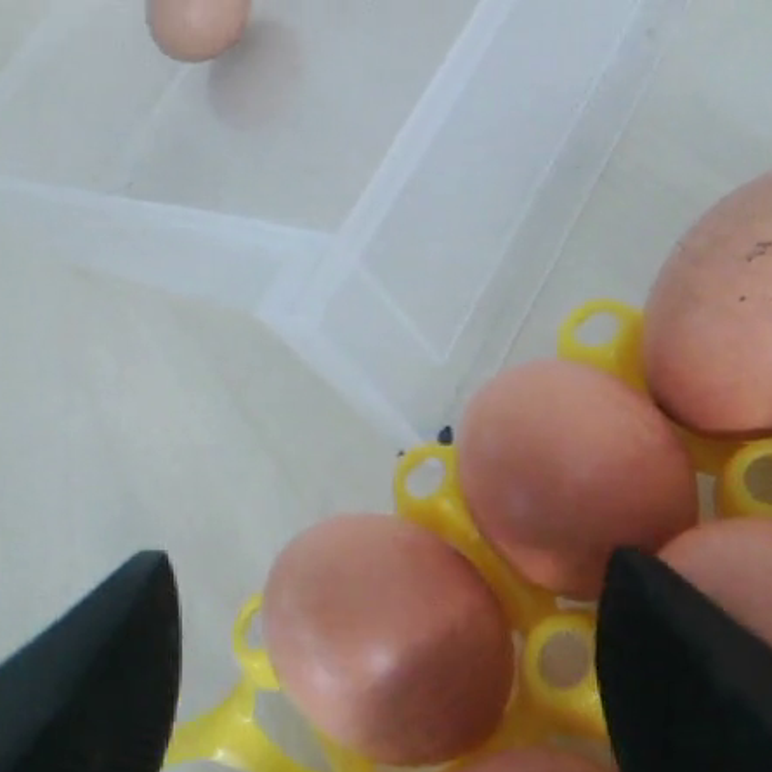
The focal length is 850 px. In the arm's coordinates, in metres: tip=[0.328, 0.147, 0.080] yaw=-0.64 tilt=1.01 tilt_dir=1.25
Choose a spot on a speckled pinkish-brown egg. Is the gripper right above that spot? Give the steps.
Speckled pinkish-brown egg: at (387, 634)
Going straight down, the gripper lands at: (480, 676)
Error right in the image ≈ -0.013 m
Error up in the image ≈ 0.005 m
Image right, in the arm's axes = (cos(yaw), sin(yaw)) = (cos(-0.64), sin(-0.64)) = (0.802, -0.597)
Image up, in the arm's axes = (-sin(yaw), cos(yaw)) = (0.597, 0.802)
Move = error right × image right + error up × image up = -0.013 × (0.802, -0.597) + 0.005 × (0.597, 0.802) = (-0.007, 0.012) m
Target = tip + move = (0.328, 0.147) + (-0.007, 0.012) = (0.321, 0.159) m
Distance to move = √((-0.007)² + 0.012²) = 0.014 m
Lined up (within 0.02 m)? 0.014 < 0.02, so yes
